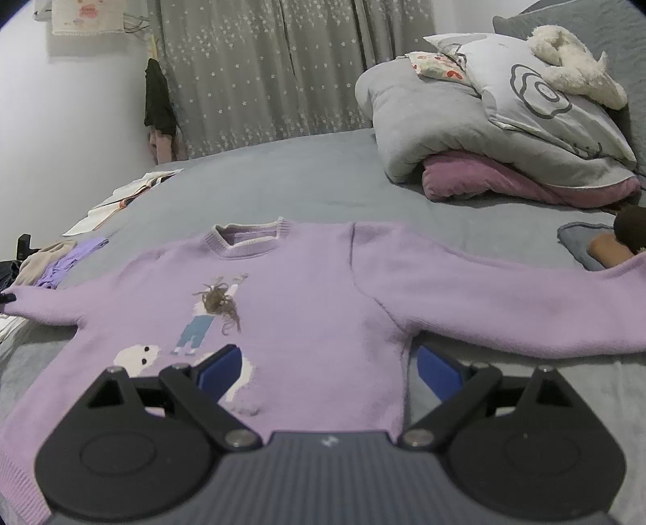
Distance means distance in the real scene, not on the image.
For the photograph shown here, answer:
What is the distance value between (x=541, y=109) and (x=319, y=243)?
18.39 inches

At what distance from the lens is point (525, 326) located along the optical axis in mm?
228

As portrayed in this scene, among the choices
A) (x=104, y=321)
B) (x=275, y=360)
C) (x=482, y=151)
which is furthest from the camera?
(x=482, y=151)

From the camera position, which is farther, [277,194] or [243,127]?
[243,127]

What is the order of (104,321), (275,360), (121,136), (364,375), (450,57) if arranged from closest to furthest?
(364,375), (275,360), (104,321), (450,57), (121,136)

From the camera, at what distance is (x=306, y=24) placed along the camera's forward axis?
1.676 metres

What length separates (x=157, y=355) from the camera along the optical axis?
27.3 centimetres

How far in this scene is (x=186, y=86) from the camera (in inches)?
78.33

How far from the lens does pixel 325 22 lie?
165.8 centimetres

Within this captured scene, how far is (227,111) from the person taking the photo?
213.1 cm

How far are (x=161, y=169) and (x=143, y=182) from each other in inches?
11.35

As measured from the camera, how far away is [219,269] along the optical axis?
1.314 feet

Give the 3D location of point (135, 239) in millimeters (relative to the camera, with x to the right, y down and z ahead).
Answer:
(-476, -98, 622)

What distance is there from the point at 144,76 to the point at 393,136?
8.792 ft

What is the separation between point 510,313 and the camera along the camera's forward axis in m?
0.245

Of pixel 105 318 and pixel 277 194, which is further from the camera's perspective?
pixel 277 194

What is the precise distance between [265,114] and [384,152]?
6.480 feet

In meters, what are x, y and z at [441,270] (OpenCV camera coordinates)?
(0.125, -0.010, 0.318)

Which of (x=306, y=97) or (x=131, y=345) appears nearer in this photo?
(x=131, y=345)

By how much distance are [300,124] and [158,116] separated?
1.196 meters

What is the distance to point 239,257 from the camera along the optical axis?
420 millimetres

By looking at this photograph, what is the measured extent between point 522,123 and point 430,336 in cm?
42.2

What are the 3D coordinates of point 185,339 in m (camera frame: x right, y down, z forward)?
(-0.153, 0.064, 0.290)
